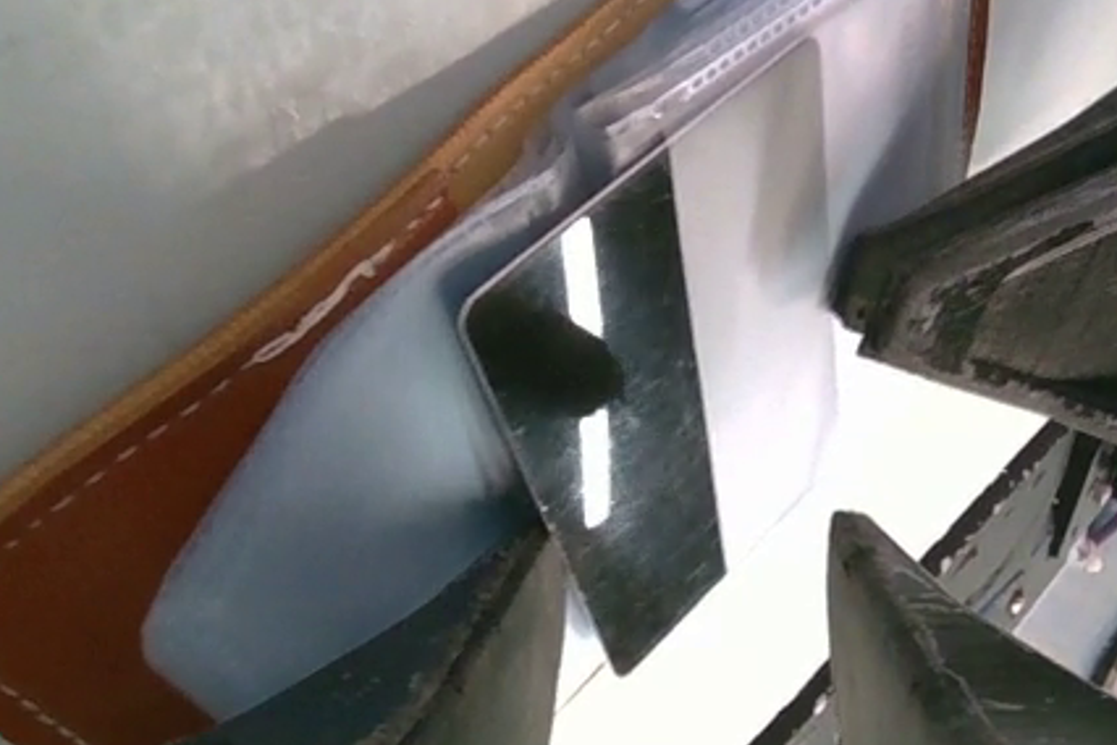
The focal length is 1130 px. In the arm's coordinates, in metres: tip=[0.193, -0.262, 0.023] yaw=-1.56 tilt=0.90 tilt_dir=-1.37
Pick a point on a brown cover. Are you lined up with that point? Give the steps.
Brown cover: pixel (11, 604)
Where the gripper would land, going straight down: (648, 510)
Gap right in the picture: about -0.068 m
Gap up in the picture: about 0.042 m (measured parallel to the ground, though from here the point appears below the landing spot)
Picture right, in the arm's axes = (cos(yaw), sin(yaw)) = (cos(-1.56), sin(-1.56)) = (0.011, -1.000)
Picture up, in the arm's axes = (-sin(yaw), cos(yaw)) = (1.000, 0.011)
Move = gap right * picture right + gap up * picture up = -0.068 * (0.011, -1.000) + 0.042 * (1.000, 0.011) = (0.041, 0.068) m
Target = tip + move = (0.193, -0.262) + (0.041, 0.068) = (0.234, -0.194) m
Distance to move = sqrt(0.041^2 + 0.068^2) = 0.079 m
Lined up (within 0.02 m)? 0.079 >= 0.02, so no
